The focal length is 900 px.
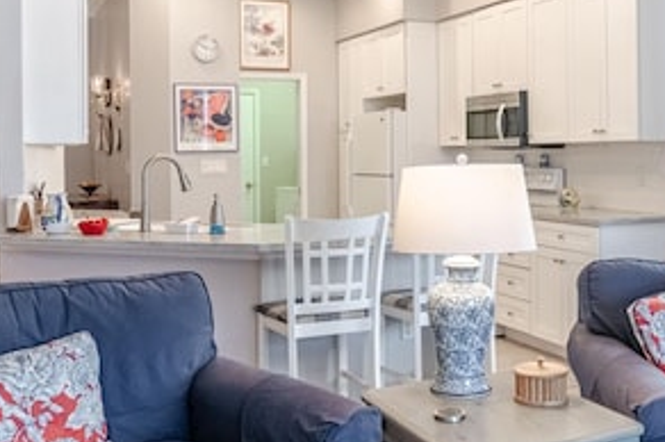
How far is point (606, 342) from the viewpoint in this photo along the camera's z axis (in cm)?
280

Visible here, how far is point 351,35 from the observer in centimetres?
800

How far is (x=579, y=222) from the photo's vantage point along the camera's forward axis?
16.9ft

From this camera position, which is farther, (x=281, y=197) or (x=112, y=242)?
(x=281, y=197)

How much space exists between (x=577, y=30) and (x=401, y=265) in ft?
6.92

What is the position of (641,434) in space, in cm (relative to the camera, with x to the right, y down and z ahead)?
(77, 53, 223)

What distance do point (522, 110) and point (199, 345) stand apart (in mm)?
3789

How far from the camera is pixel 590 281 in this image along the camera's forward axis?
9.80 feet

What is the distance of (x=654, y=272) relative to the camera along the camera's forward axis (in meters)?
2.96

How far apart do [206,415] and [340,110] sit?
6059 mm

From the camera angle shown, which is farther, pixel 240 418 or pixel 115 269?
pixel 115 269

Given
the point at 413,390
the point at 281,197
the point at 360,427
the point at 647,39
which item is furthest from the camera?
the point at 281,197

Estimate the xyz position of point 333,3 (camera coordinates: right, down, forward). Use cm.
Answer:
(2, -207, 840)

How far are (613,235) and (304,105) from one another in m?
3.98

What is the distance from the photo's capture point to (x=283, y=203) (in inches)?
333

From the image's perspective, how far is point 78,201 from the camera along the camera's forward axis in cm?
899

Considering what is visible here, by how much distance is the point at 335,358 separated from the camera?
14.0ft

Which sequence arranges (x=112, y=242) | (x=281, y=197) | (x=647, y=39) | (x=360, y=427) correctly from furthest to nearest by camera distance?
1. (x=281, y=197)
2. (x=647, y=39)
3. (x=112, y=242)
4. (x=360, y=427)

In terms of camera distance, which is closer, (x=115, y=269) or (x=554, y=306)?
(x=115, y=269)

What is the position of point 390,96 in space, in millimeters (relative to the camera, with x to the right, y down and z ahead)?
(506, -1071, 7628)

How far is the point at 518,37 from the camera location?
5995 mm

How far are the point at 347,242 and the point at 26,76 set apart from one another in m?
1.99

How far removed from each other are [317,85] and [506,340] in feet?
11.0
